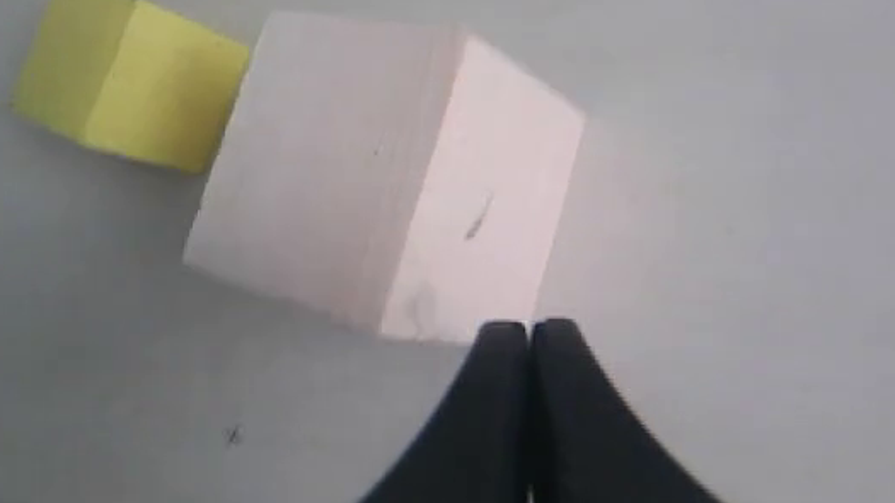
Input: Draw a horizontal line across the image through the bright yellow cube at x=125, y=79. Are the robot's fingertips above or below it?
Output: Below
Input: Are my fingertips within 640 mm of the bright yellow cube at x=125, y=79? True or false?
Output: True
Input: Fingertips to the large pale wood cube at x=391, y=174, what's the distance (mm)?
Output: roughly 113 mm
